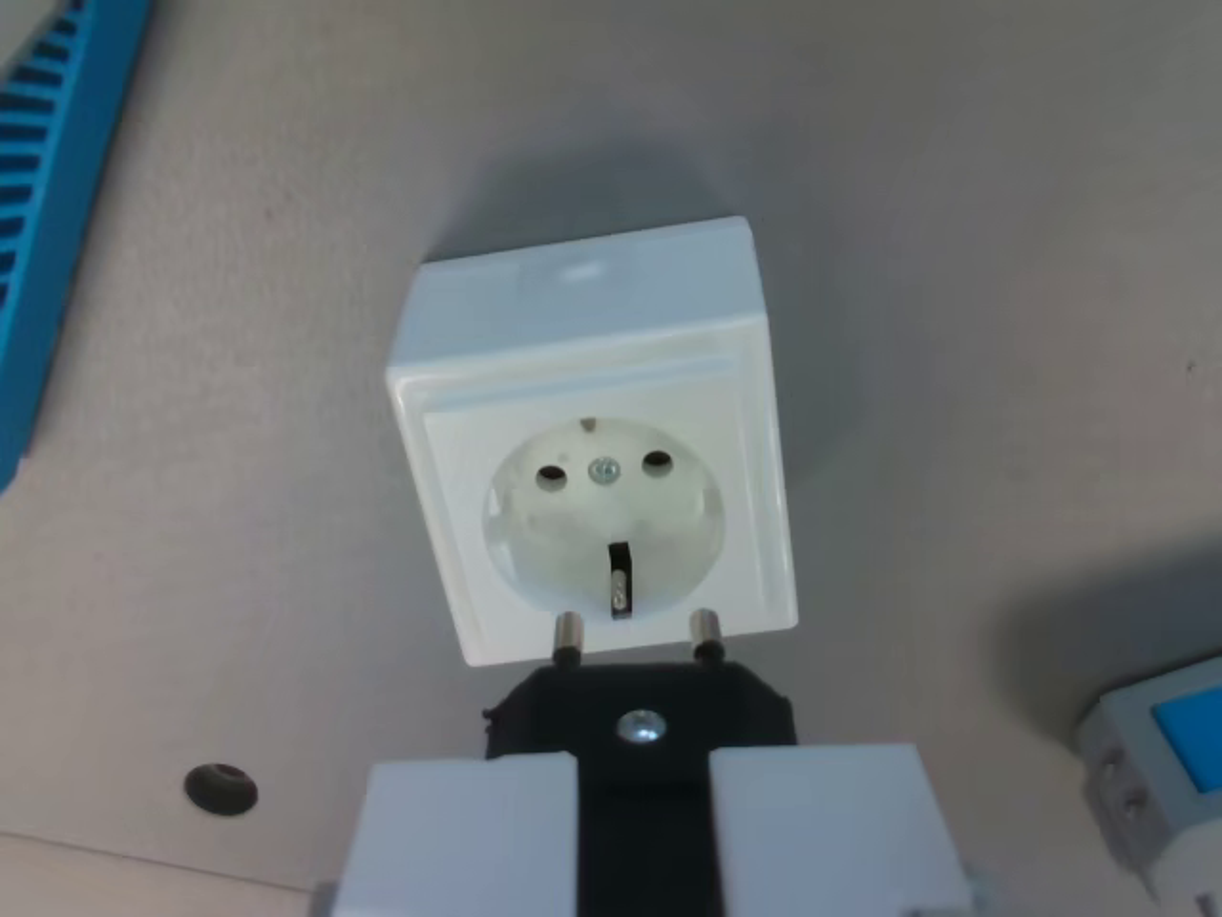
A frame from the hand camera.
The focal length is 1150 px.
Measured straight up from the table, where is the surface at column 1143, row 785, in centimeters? 2.8 cm
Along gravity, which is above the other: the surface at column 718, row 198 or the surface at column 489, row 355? the surface at column 489, row 355
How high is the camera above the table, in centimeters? 21.1 cm
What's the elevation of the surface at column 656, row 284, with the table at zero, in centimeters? 2.8 cm
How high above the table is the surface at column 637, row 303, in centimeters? 3.5 cm
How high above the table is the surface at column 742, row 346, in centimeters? 4.8 cm
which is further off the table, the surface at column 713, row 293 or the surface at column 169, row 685 the surface at column 713, row 293
